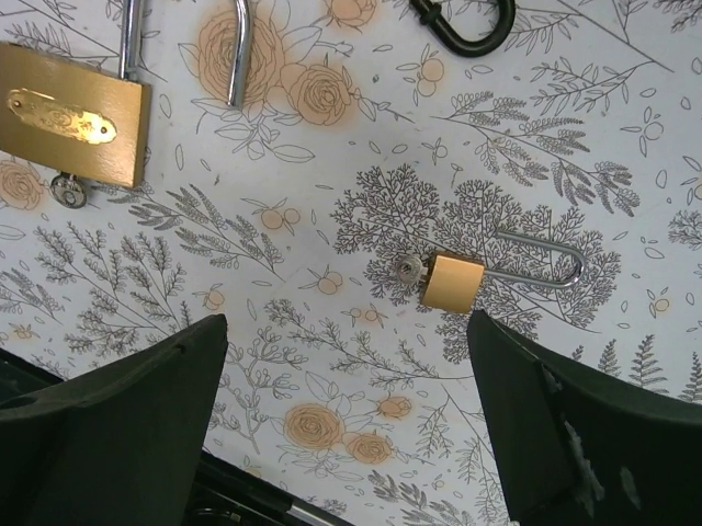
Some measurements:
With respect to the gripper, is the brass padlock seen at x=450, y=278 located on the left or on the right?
Right.
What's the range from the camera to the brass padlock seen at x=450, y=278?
Approx. 221 millimetres.
